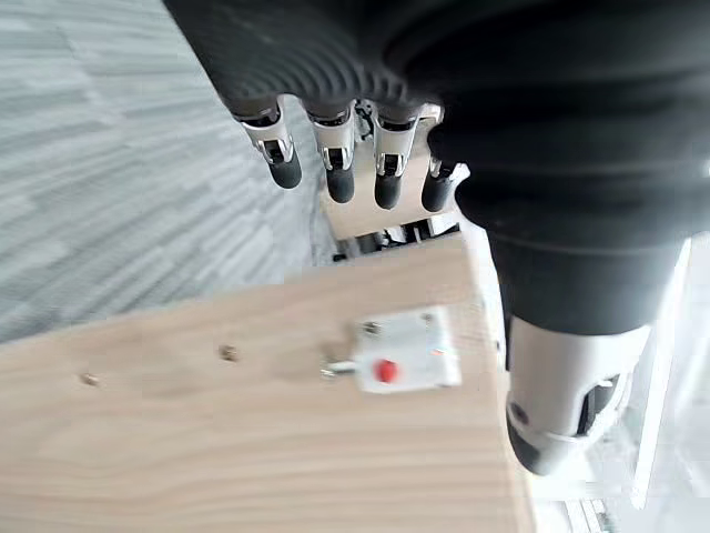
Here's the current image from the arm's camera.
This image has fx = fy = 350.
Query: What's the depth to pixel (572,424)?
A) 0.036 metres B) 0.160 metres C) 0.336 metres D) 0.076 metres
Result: D
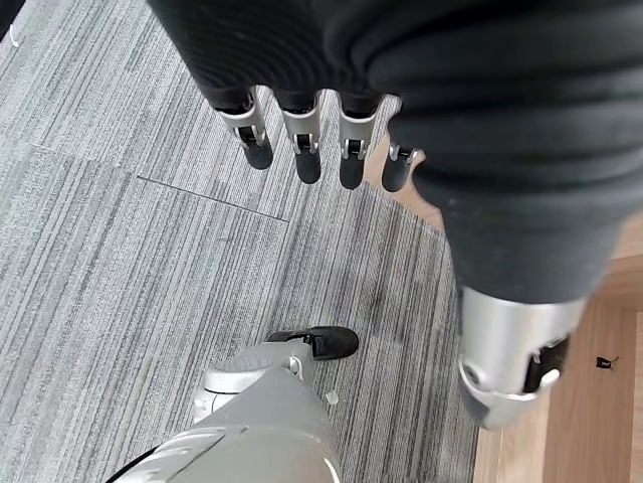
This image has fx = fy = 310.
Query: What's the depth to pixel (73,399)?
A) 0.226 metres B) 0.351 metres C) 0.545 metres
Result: C
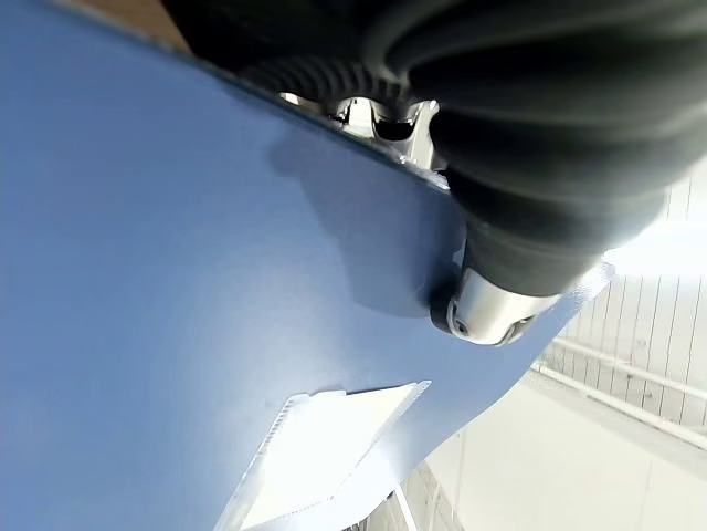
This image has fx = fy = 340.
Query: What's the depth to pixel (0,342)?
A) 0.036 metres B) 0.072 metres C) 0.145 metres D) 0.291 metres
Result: B
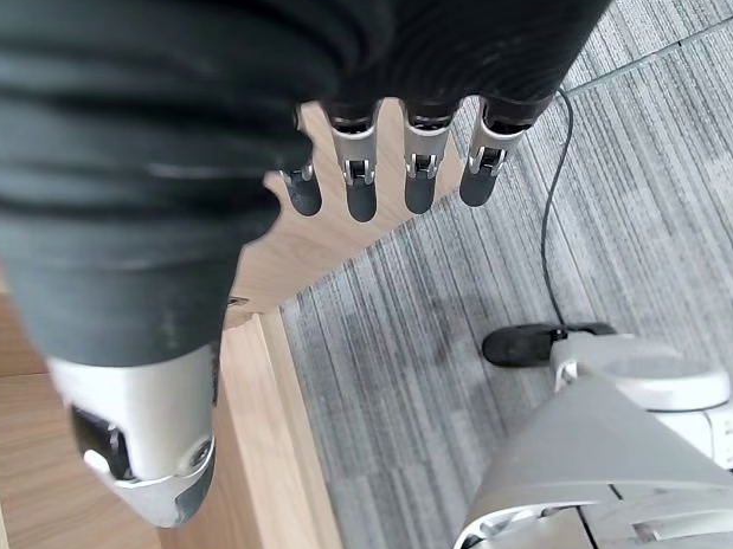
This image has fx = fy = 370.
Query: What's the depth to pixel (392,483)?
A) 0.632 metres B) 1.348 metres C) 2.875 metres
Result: A
